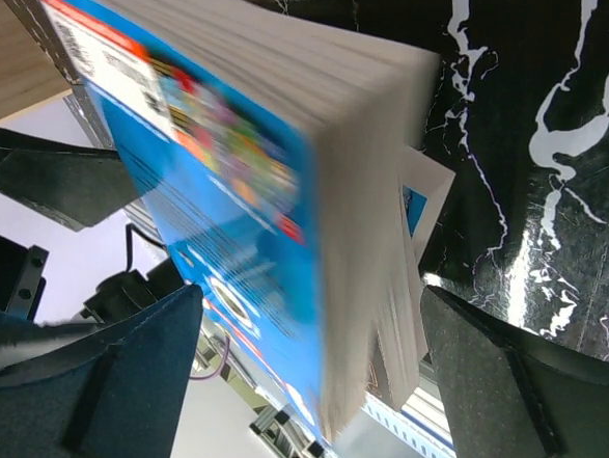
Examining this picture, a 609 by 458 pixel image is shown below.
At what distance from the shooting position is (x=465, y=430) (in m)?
0.106

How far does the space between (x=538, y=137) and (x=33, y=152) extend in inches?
8.23

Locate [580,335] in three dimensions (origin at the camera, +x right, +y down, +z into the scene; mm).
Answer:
(116, 45, 164)

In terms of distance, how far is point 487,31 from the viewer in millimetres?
123

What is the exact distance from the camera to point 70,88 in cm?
52.6

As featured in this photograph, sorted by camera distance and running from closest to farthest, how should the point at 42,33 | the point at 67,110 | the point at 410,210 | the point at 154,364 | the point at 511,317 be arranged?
the point at 154,364
the point at 410,210
the point at 511,317
the point at 42,33
the point at 67,110

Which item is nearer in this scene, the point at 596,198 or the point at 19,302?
the point at 596,198

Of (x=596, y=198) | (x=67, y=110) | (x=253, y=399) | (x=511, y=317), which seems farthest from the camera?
(x=253, y=399)

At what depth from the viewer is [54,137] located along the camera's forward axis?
0.681 metres

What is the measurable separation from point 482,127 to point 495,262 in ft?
0.210

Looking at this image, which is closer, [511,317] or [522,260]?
[522,260]

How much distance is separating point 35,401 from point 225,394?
2.885 metres

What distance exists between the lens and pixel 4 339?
0.431 ft

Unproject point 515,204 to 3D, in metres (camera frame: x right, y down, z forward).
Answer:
(0.080, -0.009, 0.151)

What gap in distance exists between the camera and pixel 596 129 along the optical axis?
116 mm

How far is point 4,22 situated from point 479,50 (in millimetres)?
598

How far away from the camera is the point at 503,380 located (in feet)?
0.277

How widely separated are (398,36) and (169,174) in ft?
0.316

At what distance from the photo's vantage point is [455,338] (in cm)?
11.3

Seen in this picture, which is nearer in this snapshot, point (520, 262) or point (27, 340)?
point (27, 340)

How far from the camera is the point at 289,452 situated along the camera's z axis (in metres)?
2.293

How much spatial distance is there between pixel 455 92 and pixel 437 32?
21mm

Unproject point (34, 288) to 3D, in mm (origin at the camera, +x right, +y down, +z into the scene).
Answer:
(-138, 30, 209)
